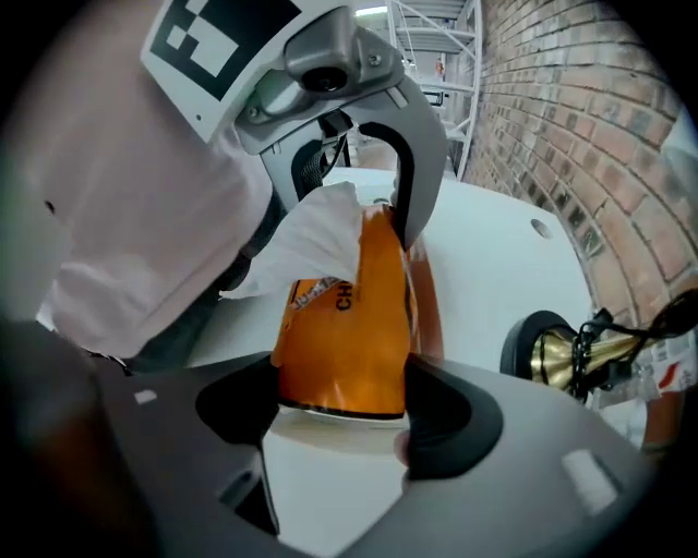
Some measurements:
3D dist point <425, 135> to point <286, 363>: 13.7 centimeters
3D dist point <317, 299> to point <418, 218>: 8.1 centimeters
3D dist point <311, 339> to point <358, 375>: 3.5 centimeters
point <358, 375> camera range: 8.6 centimeters
point <418, 218> distance from lens: 10.0 centimeters
farther object (point <286, 363> | point <470, 361>): point <470, 361>
viewer distance to point <311, 339>: 8.1 centimeters
sensor-to-point <425, 135> distance: 6.5 centimeters
